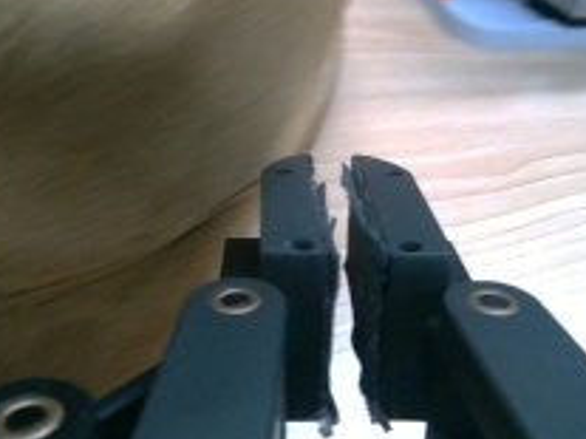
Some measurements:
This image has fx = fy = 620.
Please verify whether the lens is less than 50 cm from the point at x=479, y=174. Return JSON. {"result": true}
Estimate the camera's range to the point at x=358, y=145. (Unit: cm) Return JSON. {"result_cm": 26}
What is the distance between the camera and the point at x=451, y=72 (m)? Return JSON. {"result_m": 0.31}
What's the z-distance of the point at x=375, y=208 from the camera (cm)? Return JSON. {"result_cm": 10}
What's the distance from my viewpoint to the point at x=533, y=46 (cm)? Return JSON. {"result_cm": 34}
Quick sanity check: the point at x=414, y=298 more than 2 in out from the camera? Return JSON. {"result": true}
